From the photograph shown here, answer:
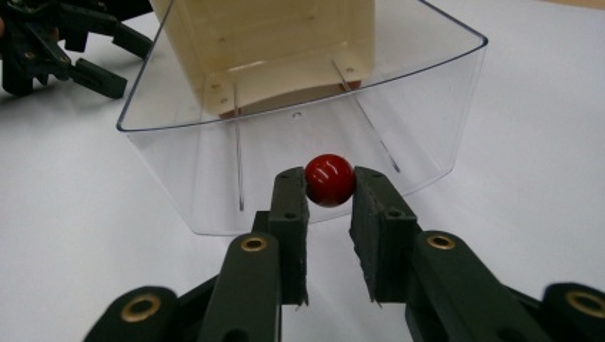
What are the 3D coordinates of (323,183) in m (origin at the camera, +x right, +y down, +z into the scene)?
(0.007, 0.004, 0.096)

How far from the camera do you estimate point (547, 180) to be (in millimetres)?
155

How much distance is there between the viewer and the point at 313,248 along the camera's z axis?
0.483ft

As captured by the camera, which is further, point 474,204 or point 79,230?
point 79,230

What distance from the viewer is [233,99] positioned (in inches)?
9.04

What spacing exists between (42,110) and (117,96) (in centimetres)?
8.3

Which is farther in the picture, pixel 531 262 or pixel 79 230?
pixel 79 230

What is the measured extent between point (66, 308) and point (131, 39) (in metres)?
0.292

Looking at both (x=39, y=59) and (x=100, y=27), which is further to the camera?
(x=100, y=27)

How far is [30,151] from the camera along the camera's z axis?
250 mm

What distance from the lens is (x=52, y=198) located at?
0.669 feet

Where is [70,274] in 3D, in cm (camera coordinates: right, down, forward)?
(-12.0, 5.4, 15.9)

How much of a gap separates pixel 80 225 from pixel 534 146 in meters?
0.265

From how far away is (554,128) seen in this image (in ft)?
0.586

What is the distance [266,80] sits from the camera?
244mm

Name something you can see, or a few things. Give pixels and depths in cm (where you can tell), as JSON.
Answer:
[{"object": "box", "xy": [271, 43], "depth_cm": 26.2}, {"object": "clear tray", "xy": [400, 107]}]

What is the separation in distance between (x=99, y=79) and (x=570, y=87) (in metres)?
0.366

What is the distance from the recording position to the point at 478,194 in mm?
155
